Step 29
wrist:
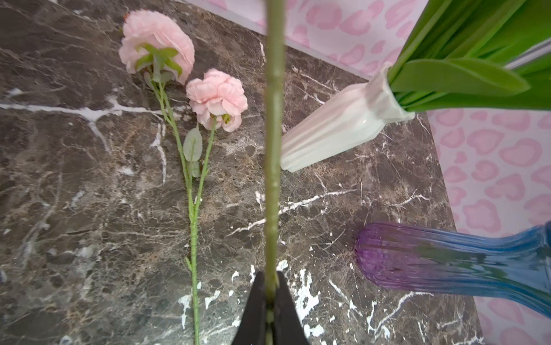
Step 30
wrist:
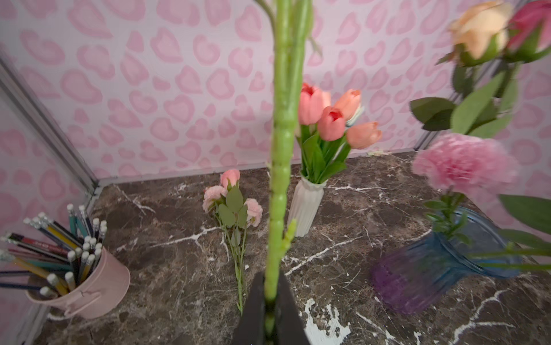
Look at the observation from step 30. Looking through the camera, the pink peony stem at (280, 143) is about six centimetres away.
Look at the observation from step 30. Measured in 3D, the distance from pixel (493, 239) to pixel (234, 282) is forty-four centimetres.
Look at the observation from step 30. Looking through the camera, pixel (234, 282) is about forty-one centimetres away.
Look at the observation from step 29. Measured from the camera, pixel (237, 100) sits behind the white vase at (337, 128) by five centimetres.
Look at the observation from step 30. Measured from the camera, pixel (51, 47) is thirty-seven centimetres away.
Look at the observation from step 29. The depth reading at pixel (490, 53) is eleven centimetres.
